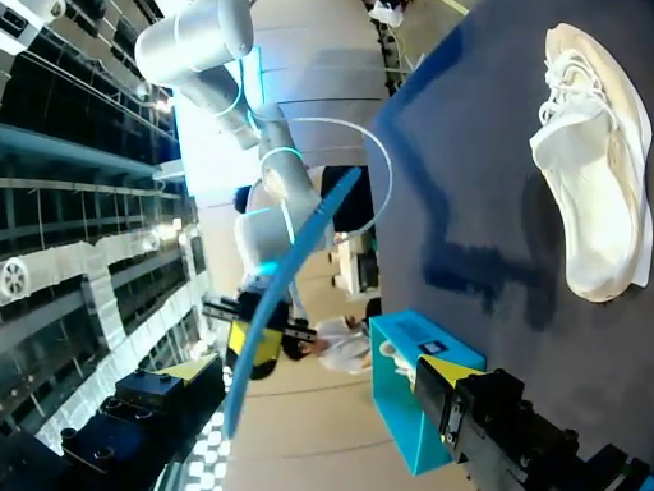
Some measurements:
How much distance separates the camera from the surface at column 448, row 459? 0.440 metres
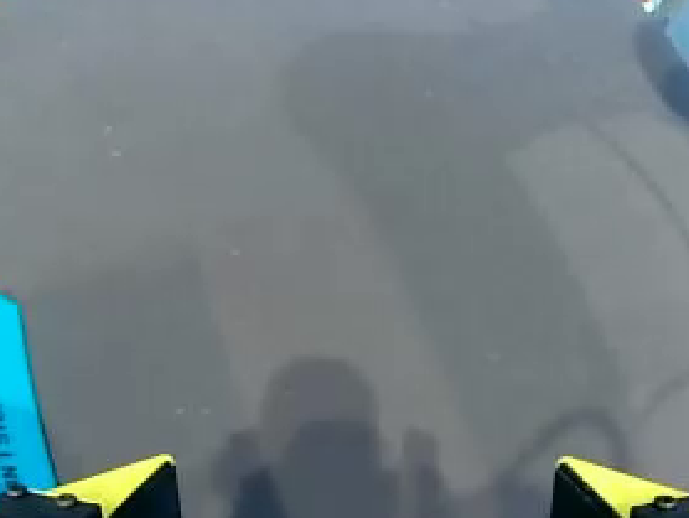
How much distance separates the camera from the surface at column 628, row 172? 0.382 metres
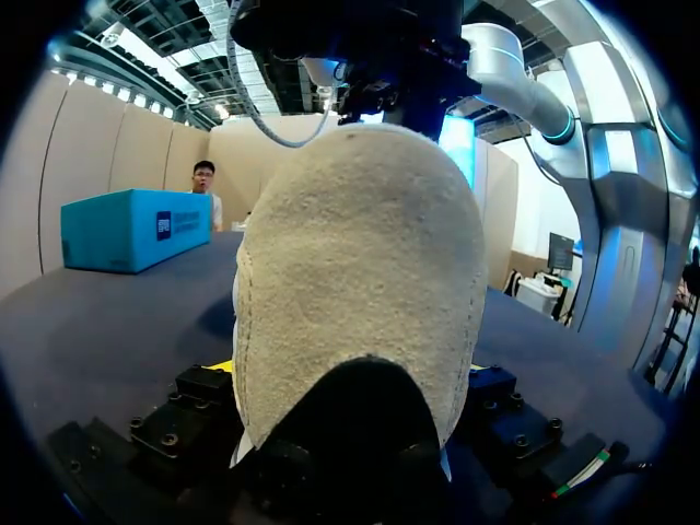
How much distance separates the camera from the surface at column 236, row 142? 2.099 metres
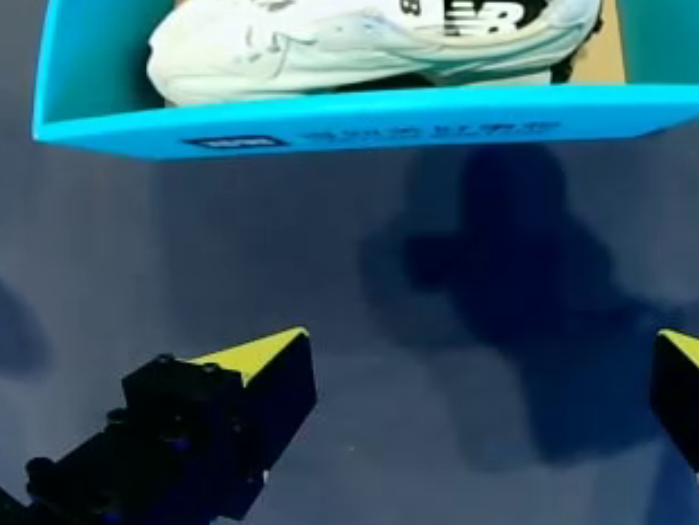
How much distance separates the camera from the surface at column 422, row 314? 0.333 metres
